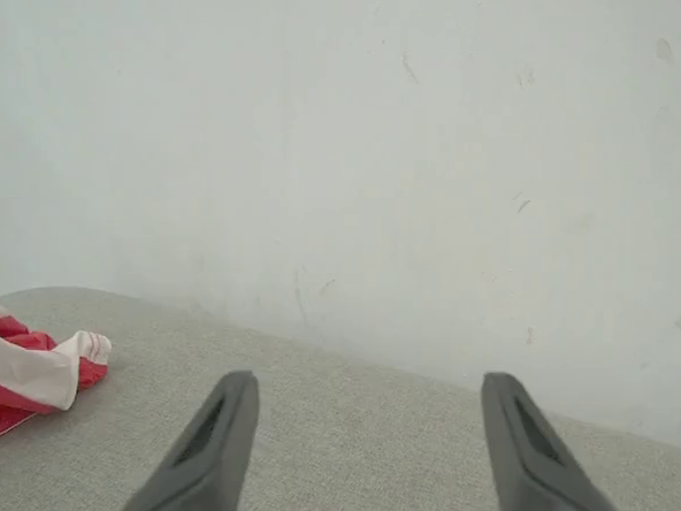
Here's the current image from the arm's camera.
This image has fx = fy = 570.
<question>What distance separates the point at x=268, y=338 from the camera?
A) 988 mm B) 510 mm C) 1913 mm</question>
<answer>B) 510 mm</answer>
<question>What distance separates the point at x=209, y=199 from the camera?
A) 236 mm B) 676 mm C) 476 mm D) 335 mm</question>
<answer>B) 676 mm</answer>
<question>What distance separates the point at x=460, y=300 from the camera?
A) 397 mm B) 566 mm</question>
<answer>B) 566 mm</answer>
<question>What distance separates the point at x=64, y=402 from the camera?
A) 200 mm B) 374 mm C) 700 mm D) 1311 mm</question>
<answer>B) 374 mm</answer>
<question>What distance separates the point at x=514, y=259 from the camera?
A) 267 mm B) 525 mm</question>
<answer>B) 525 mm</answer>
